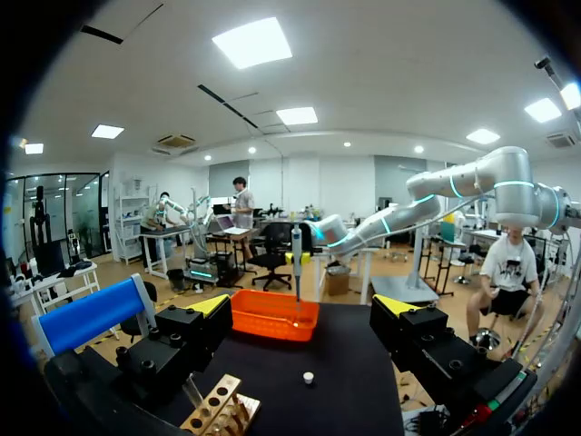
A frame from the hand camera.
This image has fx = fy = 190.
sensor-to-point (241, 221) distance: 9.7 feet
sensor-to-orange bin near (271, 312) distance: 2.1 feet
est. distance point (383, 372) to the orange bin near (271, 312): 1.4 feet
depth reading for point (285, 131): 11.9 feet
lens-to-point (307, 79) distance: 5.9 feet
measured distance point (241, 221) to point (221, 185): 11.8 feet
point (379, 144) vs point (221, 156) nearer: Point (379, 144)
